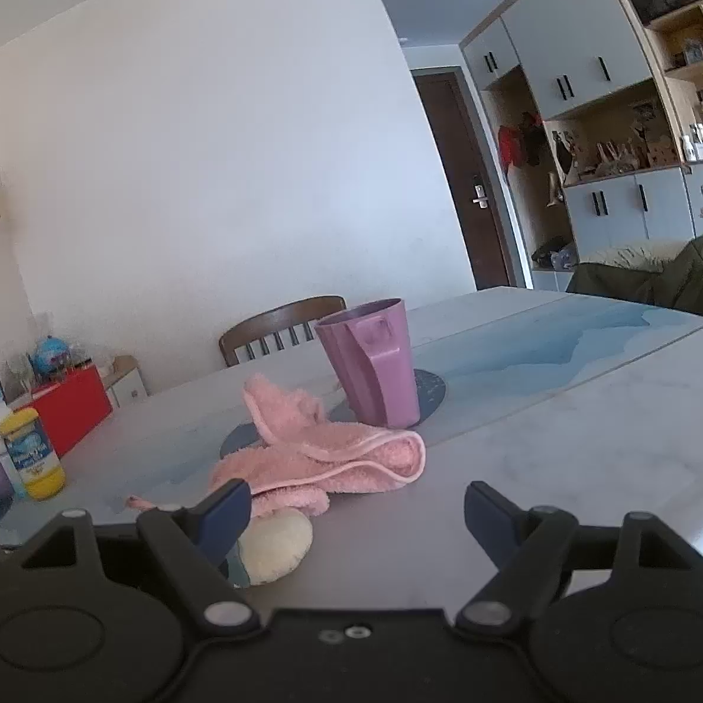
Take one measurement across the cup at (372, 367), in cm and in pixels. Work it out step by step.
Actual size ~ 6.2 cm
Endpoints: (336, 375), (412, 360)
Size in pixels = sqrt((412 - 336)**2 + (375 - 360)**2) = 77 px
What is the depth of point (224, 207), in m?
1.36
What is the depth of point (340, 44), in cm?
128.2
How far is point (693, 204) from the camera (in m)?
1.48
